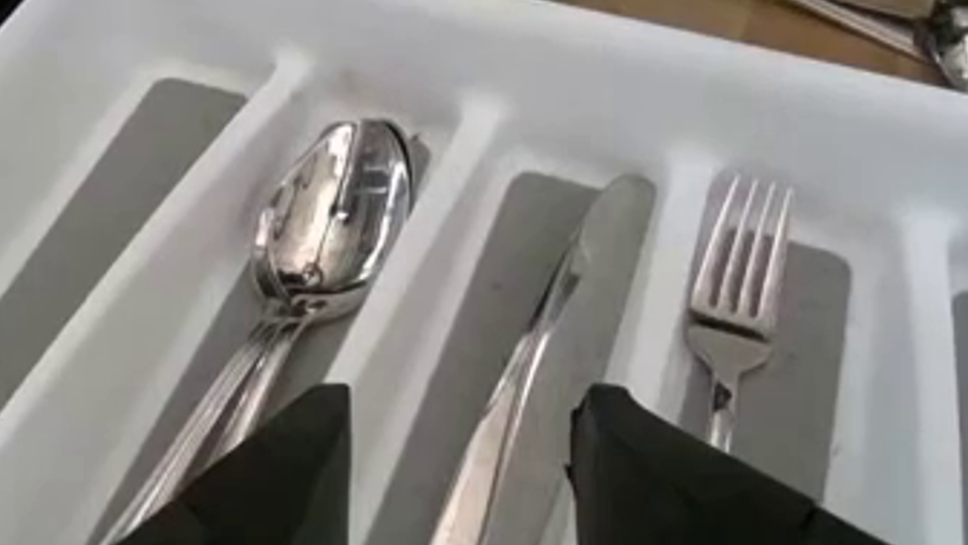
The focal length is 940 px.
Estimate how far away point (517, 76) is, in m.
0.260
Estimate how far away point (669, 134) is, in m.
0.254
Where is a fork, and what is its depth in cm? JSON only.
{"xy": [744, 255], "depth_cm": 24.5}
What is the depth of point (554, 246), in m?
0.256
